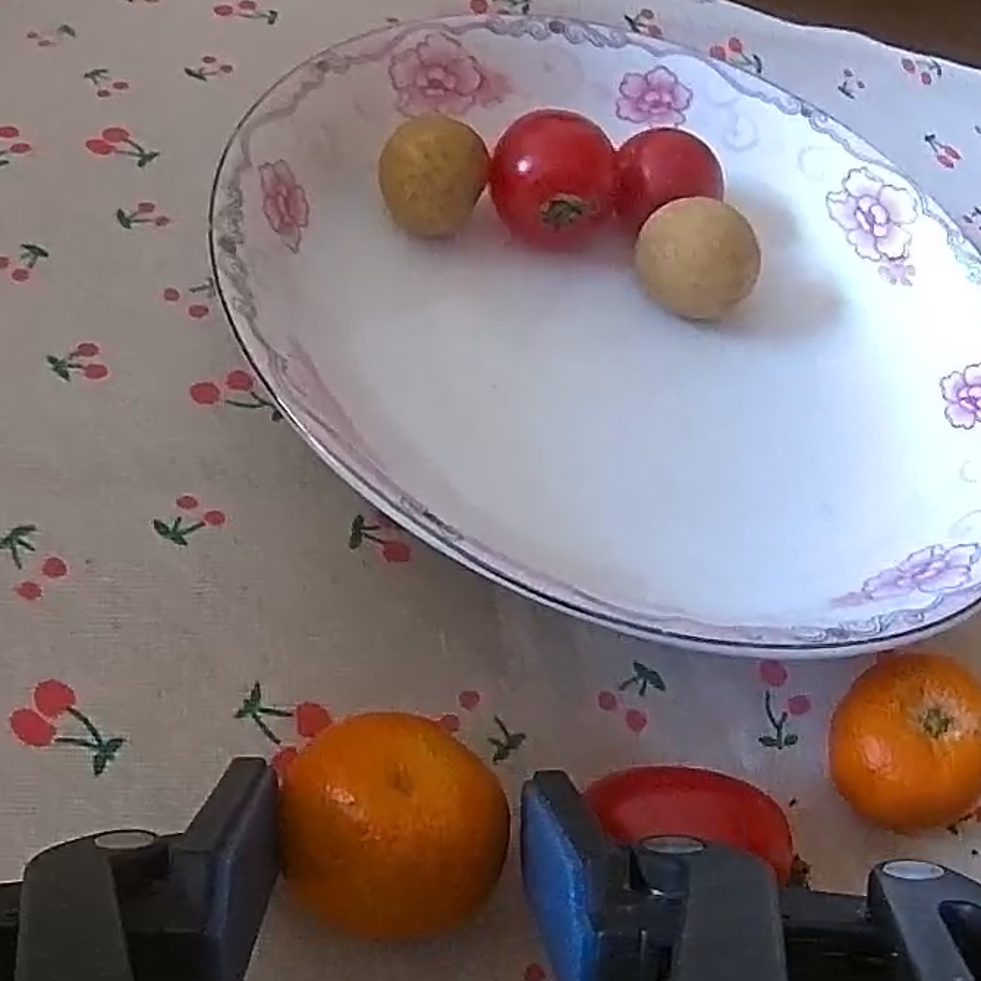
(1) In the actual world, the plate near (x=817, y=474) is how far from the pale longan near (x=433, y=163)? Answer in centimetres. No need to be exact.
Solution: 11
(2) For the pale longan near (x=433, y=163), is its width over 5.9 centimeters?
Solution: nope
